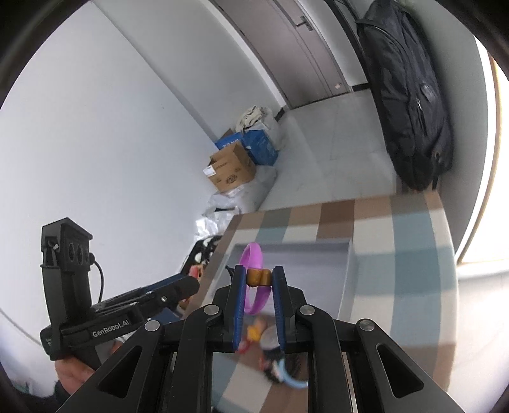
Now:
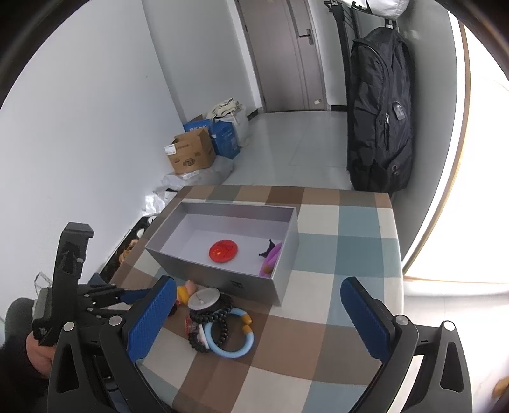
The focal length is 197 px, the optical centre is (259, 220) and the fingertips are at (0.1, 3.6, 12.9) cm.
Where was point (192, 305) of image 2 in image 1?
[264, 343]
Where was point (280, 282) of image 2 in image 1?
[345, 312]
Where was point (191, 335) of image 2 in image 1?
[266, 371]
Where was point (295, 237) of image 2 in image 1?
[354, 261]
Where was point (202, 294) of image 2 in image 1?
[272, 330]
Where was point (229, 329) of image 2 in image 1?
[300, 361]
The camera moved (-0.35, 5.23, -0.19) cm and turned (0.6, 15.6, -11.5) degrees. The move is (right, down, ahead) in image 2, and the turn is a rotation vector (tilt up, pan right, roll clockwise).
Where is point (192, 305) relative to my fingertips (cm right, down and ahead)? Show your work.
Match in image 1: (264, 343)
Lens distortion: too large to triangulate
Estimated depth ≈ 20.5 cm
Right of the camera ≈ -7.9 cm
Down from the camera ≈ 9.8 cm
Offset = (right, down, depth) - fingertips = (-7.9, 9.8, 20.5) - (0.1, 3.6, 12.9) = (-8.0, 6.2, 7.6) cm
Would the fingertips close on that exact spot? no
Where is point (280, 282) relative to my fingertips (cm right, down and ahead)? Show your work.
Match in image 1: (345, 312)
Lens distortion: too large to triangulate
Estimated depth ≈ 18.8 cm
Right of the camera ≈ 2.0 cm
Down from the camera ≈ 6.2 cm
Offset = (right, down, depth) - fingertips = (2.0, 6.2, 18.8) - (0.1, 3.6, 12.9) = (1.9, 2.6, 5.9) cm
Would the fingertips close on that exact spot? no
